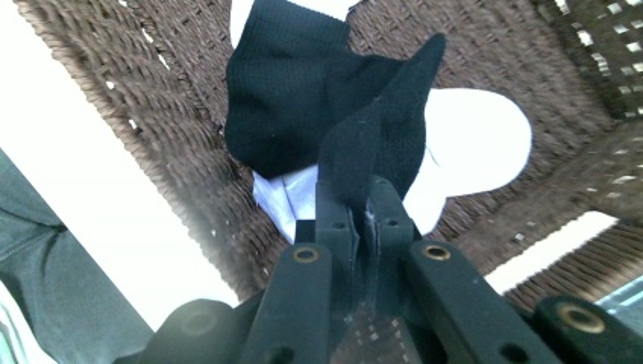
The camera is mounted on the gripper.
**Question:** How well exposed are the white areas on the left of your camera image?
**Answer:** Overexposed, washed out

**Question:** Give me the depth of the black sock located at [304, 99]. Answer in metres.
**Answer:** 0.215 meters

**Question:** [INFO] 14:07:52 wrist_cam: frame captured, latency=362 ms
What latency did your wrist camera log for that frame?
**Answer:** The logged latency was 362 ms.

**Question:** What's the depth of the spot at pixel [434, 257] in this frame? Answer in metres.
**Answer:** 0.069 meters

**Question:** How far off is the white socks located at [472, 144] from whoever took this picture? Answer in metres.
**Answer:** 0.240 meters

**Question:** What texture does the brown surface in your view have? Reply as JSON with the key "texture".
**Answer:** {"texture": "woven"}

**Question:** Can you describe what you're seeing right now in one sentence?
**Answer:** My gripper is holding black fabric that looks like a sock, above white socks in a brown wicker basket.

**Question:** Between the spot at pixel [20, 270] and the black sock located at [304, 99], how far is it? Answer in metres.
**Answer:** 0.450 meters

